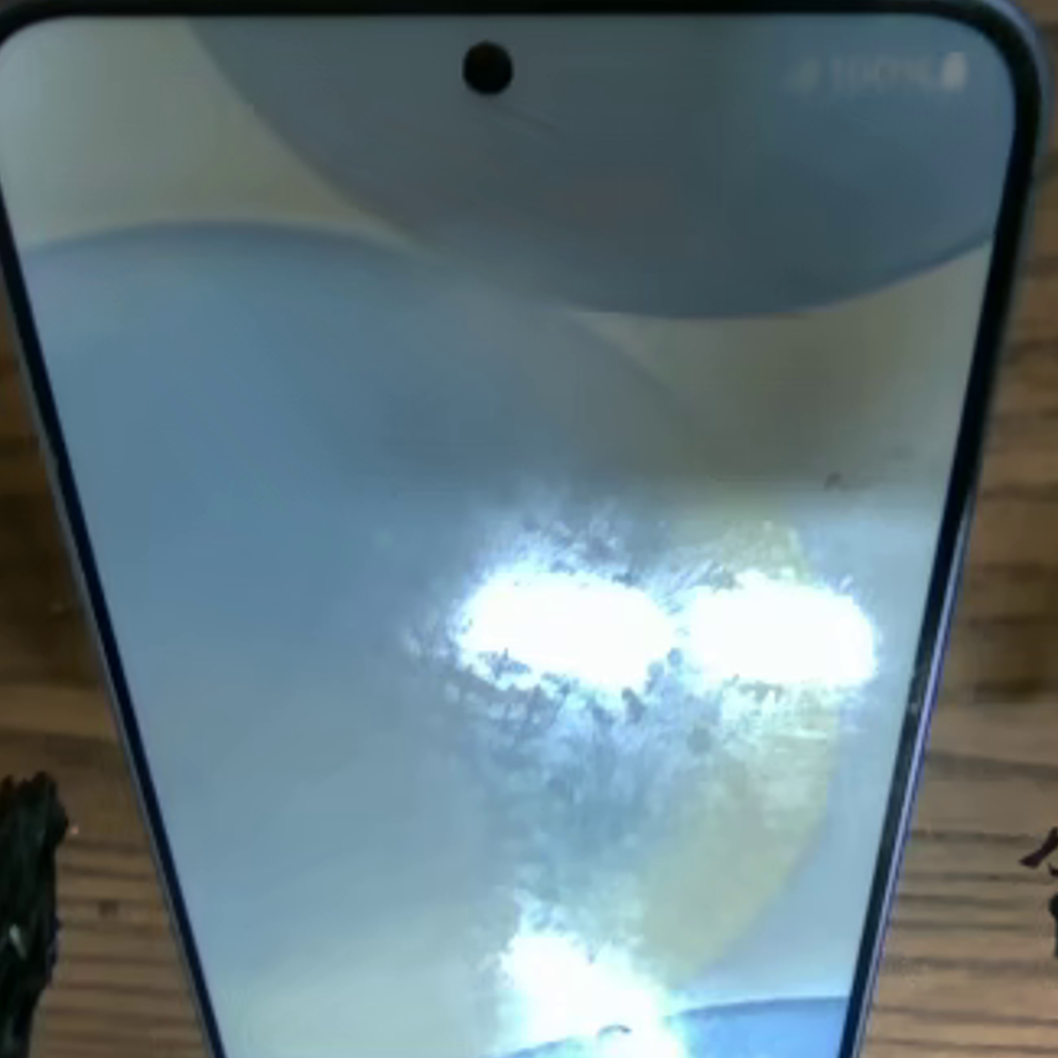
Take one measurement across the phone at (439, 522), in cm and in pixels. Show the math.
Physical size ~ 7.6 cm
Endpoints: (66, 522), (965, 522)
Apparent size = 965 - 66 = 899 px
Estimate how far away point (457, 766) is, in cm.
10.2
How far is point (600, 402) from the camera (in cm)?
8.4
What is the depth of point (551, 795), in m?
0.103
